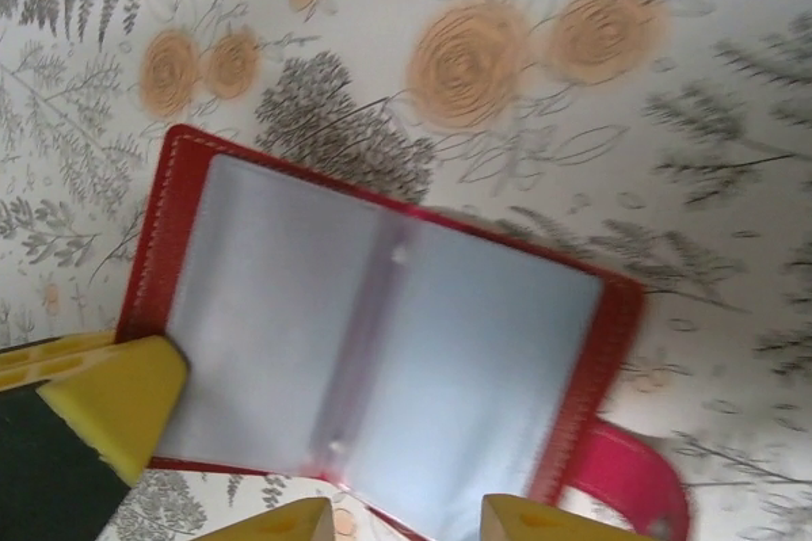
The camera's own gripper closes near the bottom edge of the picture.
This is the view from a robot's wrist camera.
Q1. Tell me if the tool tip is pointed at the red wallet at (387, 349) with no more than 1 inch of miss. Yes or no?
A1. Yes.

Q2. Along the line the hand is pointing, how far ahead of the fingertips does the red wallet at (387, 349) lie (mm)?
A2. 88

